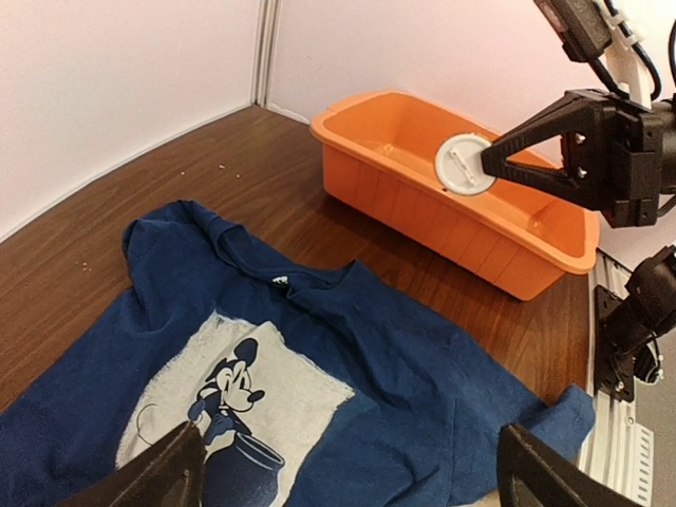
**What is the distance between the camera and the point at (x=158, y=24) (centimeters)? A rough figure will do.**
40cm

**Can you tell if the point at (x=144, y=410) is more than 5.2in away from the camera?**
Yep

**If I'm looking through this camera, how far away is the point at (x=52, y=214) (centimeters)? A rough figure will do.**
36cm

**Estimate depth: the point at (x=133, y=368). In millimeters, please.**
238mm

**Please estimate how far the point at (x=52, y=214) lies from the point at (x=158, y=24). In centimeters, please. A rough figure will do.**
32cm

